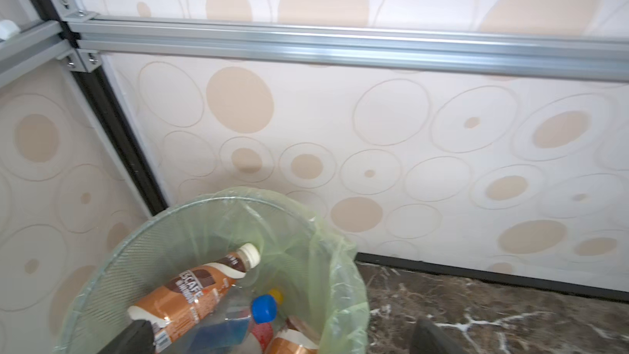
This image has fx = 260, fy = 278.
> Would moving the gripper 3 inches in its pointing direction leave it still before the brown bottle located at (190, 297)? True or false?
True.
> Would moving the gripper 8 inches in its pointing direction leave it still before the green bag located at (333, 262)? True or false?
False.
> Would moving the gripper 12 inches in its pointing direction leave it still before the blue cap located at (264, 309)? True or false?
False.
> how much to nudge the hand left or right for the green bag located at (333, 262)
2.1 inches to the right.
> Tell me whether the blue cap located at (264, 309) is left or right of the end effector.
Left.
